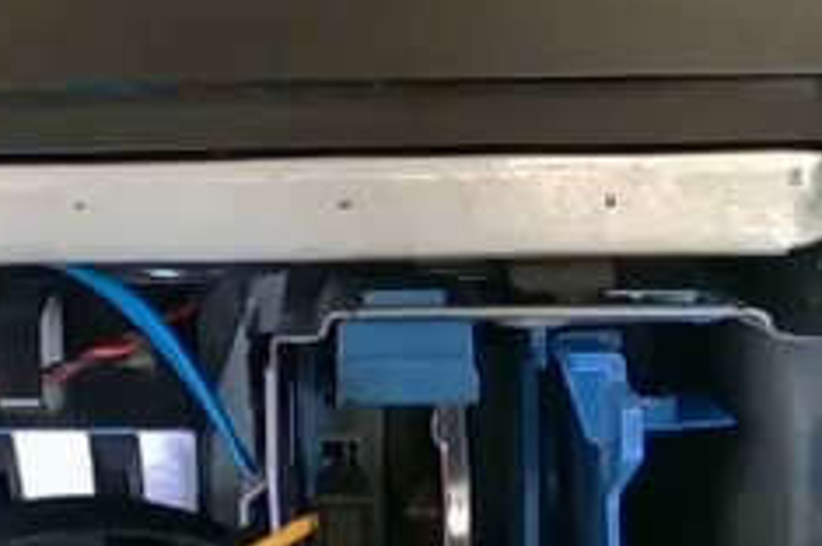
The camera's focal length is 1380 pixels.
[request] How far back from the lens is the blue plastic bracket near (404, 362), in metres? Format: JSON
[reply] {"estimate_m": 0.162}
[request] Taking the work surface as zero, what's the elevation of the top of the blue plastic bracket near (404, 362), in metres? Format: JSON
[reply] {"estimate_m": 0.167}
